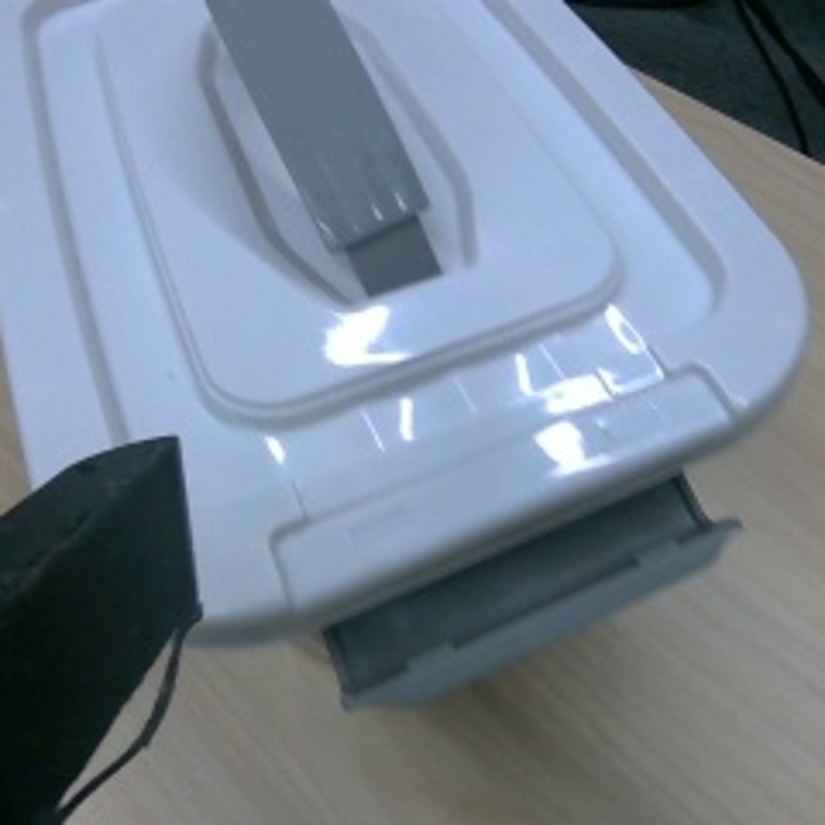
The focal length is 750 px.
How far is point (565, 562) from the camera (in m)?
0.157
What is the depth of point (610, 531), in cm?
16.0
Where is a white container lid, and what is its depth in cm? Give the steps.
Pixel: (414, 421)
Edge pixels: (1, 319), (806, 319)
Size in pixels = 806 - 1 = 805 px
Physical size: about 17.3 cm
Depth = focal length * physical size / size in pixels = 750 * 17.3 / 805 = 16.1 cm
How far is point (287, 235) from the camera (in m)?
0.177
